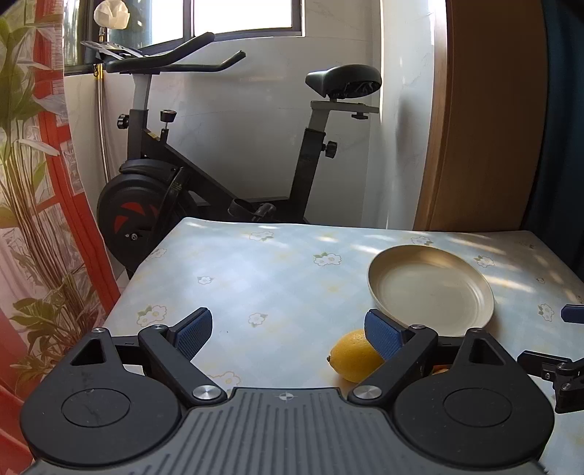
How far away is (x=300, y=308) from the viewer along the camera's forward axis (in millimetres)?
348

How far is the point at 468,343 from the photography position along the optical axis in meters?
0.08

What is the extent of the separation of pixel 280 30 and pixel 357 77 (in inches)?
24.90

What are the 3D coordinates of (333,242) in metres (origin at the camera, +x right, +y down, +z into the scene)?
(0.083, -0.009, 0.486)

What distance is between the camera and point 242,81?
2.995 feet

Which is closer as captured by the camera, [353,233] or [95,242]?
[353,233]

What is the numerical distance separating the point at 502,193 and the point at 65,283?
108.6 cm

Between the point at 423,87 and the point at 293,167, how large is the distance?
2.200 feet

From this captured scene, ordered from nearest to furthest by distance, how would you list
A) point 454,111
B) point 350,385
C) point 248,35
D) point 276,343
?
1. point 350,385
2. point 276,343
3. point 454,111
4. point 248,35

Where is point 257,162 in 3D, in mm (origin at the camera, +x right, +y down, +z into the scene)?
(-126, -354, 1094)

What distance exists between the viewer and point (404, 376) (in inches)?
2.61

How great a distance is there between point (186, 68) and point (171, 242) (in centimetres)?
74.2

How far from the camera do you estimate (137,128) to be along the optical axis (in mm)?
741

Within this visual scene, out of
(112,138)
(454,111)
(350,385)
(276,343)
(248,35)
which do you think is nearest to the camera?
(350,385)

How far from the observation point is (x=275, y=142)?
1.05 meters

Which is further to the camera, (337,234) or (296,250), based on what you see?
(337,234)

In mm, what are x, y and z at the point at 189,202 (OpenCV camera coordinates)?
(-336, -153, 891)

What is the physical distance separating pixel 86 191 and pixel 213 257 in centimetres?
91.0

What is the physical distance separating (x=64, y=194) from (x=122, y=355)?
26.43 inches

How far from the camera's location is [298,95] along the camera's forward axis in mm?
940

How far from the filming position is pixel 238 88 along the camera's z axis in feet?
3.05

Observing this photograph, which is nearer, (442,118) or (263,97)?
(442,118)

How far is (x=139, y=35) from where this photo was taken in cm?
86.2
